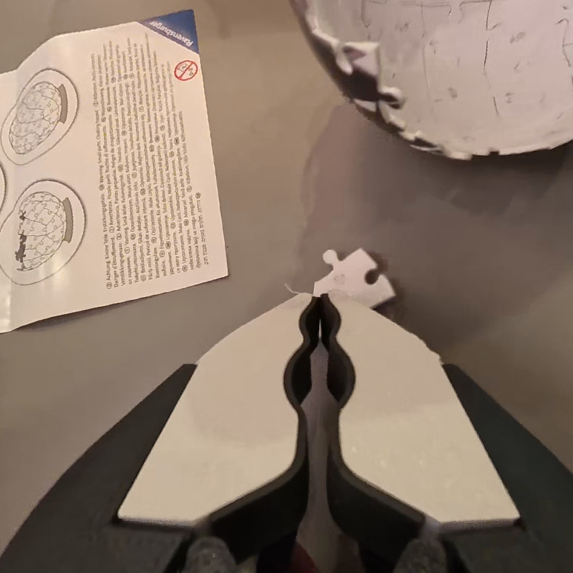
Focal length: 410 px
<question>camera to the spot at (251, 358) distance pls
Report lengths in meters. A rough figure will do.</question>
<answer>The depth is 0.10 meters.</answer>
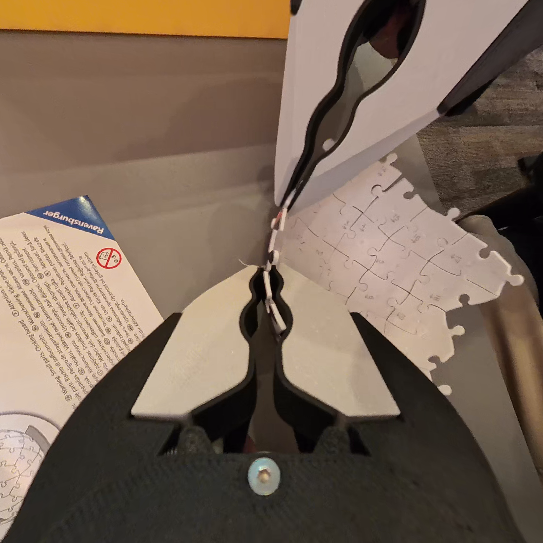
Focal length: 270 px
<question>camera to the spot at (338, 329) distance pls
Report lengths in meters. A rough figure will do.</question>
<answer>The depth is 0.09 meters.</answer>
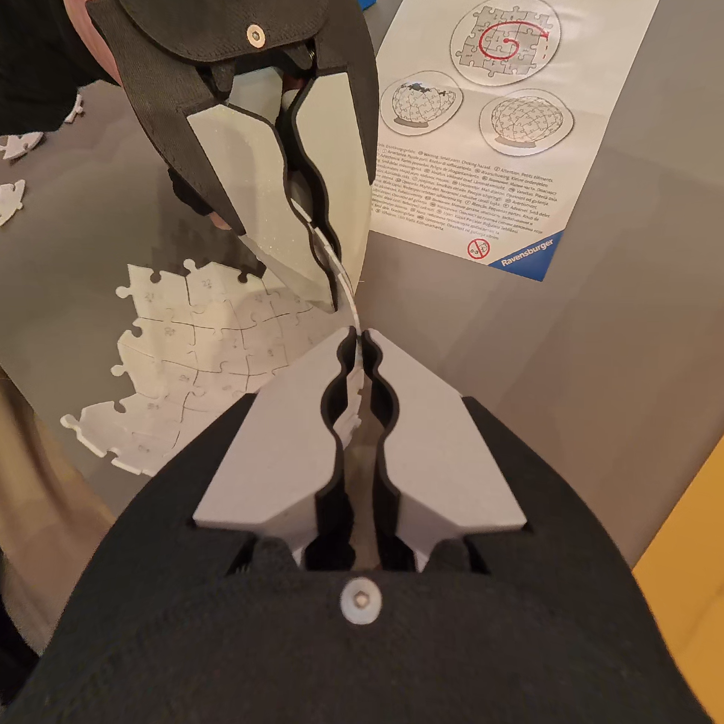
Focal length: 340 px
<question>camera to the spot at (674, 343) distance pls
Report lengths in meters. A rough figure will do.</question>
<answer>The depth is 0.17 meters.</answer>
